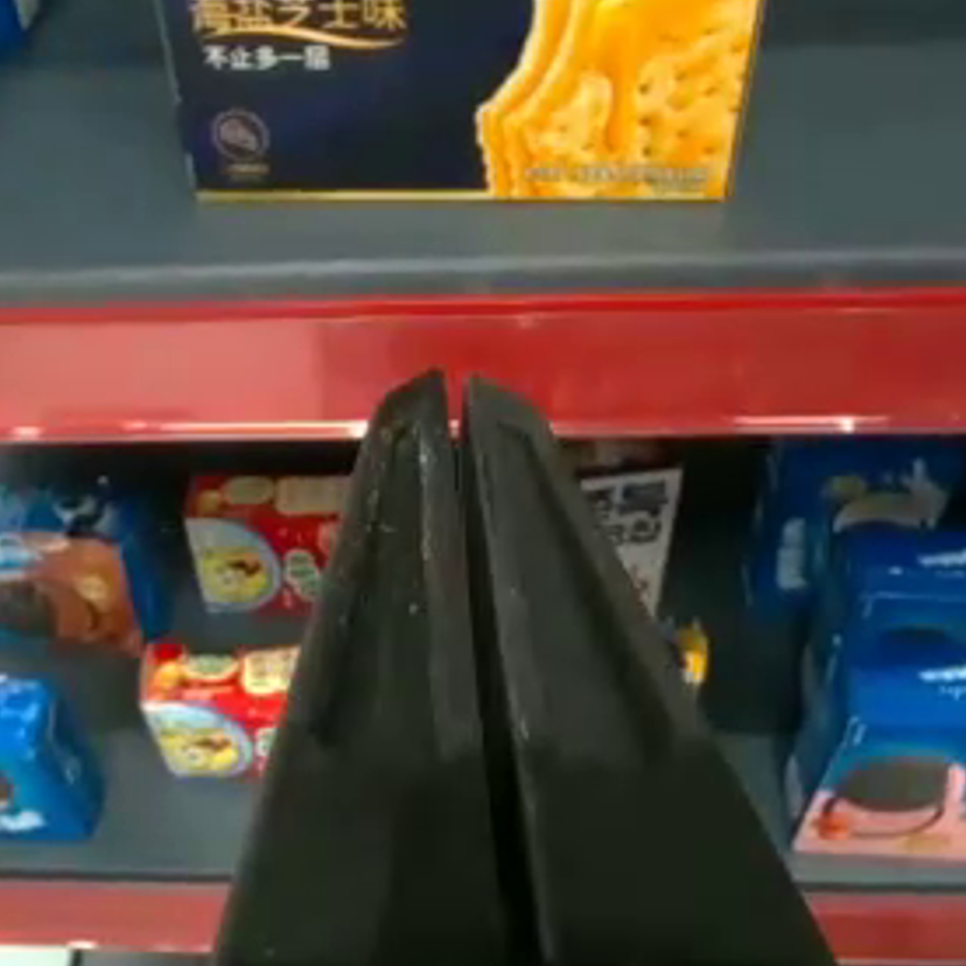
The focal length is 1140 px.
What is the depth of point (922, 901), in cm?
59.7
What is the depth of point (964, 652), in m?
0.55
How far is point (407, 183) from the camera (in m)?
0.25
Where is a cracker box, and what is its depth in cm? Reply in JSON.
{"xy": [463, 5], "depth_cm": 22.6}
